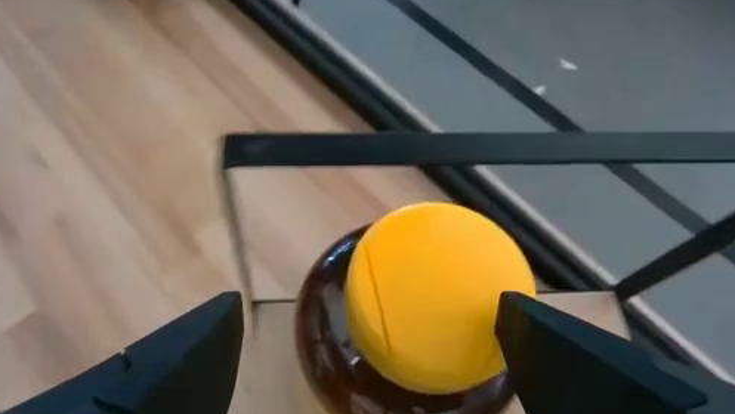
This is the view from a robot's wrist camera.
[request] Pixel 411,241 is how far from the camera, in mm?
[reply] That's 124 millimetres.
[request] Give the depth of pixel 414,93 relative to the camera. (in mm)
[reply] I'd estimate 1547 millimetres.
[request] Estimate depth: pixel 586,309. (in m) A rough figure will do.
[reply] 0.27 metres.
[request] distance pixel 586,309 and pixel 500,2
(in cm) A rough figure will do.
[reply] It's about 178 centimetres.
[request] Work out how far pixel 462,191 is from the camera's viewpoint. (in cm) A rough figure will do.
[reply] Estimated at 34 centimetres.
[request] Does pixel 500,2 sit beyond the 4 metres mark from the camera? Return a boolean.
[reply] false
